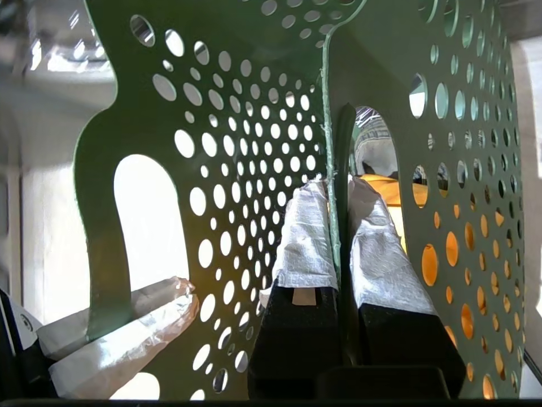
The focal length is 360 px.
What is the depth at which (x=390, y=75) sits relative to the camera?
14.0 cm

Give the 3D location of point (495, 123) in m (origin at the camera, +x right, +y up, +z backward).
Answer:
(0.150, 0.054, -0.230)

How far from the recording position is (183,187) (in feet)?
0.67

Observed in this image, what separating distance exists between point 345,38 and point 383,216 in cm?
6.0

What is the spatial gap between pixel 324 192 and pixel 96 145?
11.0 centimetres

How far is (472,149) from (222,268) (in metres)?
0.16

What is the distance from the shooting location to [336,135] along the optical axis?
11.0 cm

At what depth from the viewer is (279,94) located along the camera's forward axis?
0.27m

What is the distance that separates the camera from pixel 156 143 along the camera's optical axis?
7.39 inches

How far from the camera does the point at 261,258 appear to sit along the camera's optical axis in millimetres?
255

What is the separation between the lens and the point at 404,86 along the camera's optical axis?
0.487 ft

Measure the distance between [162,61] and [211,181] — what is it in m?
0.07

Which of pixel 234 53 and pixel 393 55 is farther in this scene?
pixel 234 53

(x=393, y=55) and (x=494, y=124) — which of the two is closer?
(x=393, y=55)

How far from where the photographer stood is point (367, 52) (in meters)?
0.13

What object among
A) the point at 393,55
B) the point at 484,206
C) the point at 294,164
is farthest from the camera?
the point at 294,164

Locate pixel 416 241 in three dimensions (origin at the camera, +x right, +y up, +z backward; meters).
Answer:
(0.061, -0.016, -0.147)

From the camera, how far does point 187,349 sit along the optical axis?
0.21 m

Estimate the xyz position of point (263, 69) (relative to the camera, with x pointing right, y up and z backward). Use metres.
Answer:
(-0.005, 0.092, -0.251)

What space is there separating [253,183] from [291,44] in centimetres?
10.0

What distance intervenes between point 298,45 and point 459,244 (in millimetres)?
171

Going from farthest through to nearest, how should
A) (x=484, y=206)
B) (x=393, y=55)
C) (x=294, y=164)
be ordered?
(x=294, y=164), (x=484, y=206), (x=393, y=55)

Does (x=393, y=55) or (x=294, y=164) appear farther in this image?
(x=294, y=164)
